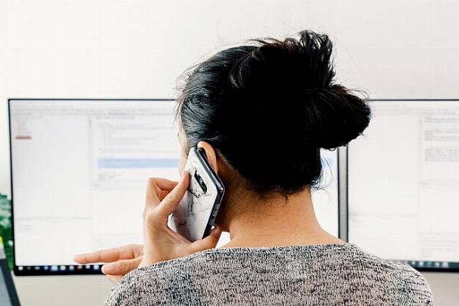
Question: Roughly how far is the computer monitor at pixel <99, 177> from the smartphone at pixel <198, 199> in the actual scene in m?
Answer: 0.55 m.

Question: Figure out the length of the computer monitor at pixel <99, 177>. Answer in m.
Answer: 0.56 m.

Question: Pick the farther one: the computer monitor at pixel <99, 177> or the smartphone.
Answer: The computer monitor.

